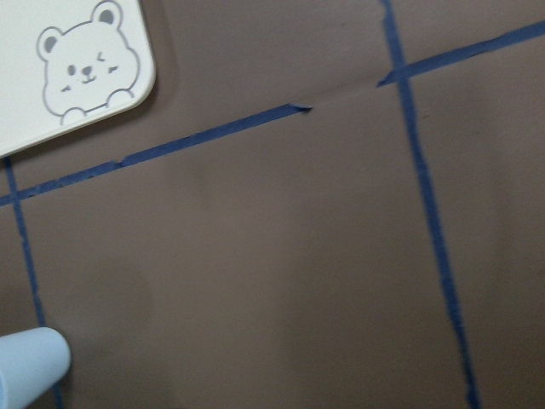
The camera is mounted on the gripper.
Is the camera more than 600 mm away from pixel column 213, row 313? (yes/no)
No.
Need to know the nearer one: pixel column 98, row 351 or pixel column 464, row 262.
pixel column 464, row 262
Please give distance of pixel column 98, row 351 from pixel column 213, row 313. Report lengths in mm. Roughly is fine.
133
What is the true 3D distance from pixel column 464, row 262 to pixel column 470, row 235 in mm? Roughly is fine.
21
which of pixel column 470, row 235 and pixel column 194, row 309 does the camera see from farther away
pixel column 194, row 309
Checking: how far is pixel column 238, row 354 from pixel column 471, row 315 in mm? Roughly is fine.
196
